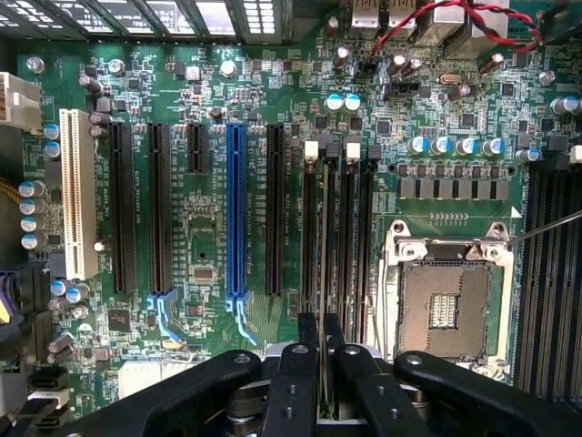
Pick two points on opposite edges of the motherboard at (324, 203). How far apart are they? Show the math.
True size ~ 27.2 cm
Opposite edges: (28, 227), (527, 188)
Apparent size = sqrt((527 - 28)**2 + (227 - 188)**2) = 501 px
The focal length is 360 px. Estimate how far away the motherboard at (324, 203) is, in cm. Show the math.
Distance = focal length * true size / apparent size = 360 * 27.2 / 501 = 19.5 cm
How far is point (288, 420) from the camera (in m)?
0.07
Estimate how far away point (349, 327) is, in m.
0.20
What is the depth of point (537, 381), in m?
0.21
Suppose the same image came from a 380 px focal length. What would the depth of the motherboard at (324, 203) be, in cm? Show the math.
Distance = focal length * true size / apparent size = 380 * 27.2 / 501 = 20.6 cm
